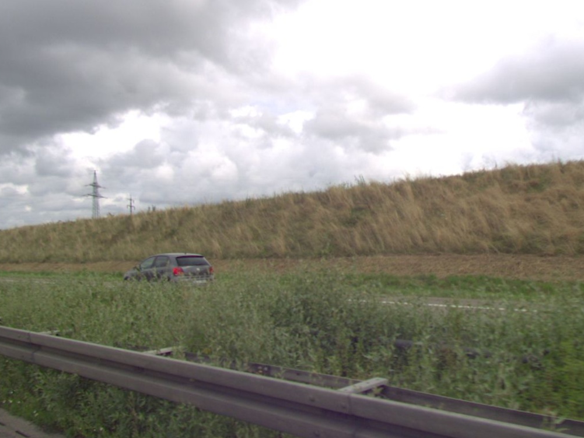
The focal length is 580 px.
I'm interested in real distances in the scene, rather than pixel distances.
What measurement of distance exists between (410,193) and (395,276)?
26.0 feet

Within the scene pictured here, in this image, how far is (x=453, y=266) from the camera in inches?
939

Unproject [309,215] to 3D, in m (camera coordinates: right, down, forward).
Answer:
(1.14, -0.20, 35.56)

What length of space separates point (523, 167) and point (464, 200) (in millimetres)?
3445

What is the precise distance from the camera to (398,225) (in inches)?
1122

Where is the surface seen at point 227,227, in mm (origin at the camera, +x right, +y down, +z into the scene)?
(-4365, 598, 40688)

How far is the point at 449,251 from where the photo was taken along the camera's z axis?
2486 centimetres

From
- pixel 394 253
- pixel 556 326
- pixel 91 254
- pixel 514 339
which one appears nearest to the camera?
pixel 556 326

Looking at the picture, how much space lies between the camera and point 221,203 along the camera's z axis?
46911mm

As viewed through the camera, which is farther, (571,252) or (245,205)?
(245,205)

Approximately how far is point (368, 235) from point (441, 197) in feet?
13.6

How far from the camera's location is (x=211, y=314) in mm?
6964

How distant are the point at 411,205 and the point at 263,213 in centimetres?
1249

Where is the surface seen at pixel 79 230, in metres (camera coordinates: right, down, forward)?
(-21.12, 1.18, 60.39)

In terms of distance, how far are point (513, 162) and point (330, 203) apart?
1103 centimetres

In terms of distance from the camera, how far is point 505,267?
22203 mm

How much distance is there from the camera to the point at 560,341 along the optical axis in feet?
13.5

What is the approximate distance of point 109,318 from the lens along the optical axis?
8526 mm

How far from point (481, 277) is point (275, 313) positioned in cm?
1805

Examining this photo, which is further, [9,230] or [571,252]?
[9,230]

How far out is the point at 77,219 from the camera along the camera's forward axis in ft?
218

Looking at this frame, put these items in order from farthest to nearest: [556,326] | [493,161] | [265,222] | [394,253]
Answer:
[265,222] > [493,161] > [394,253] > [556,326]

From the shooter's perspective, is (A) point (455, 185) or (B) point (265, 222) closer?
(A) point (455, 185)
